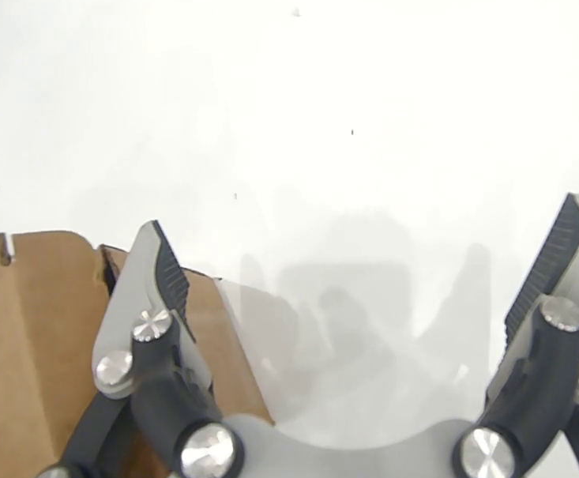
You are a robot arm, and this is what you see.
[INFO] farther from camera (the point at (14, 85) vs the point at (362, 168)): the point at (14, 85)
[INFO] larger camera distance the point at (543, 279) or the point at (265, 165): the point at (265, 165)
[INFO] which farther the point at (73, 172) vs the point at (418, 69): the point at (73, 172)
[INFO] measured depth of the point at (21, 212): 10.0 inches
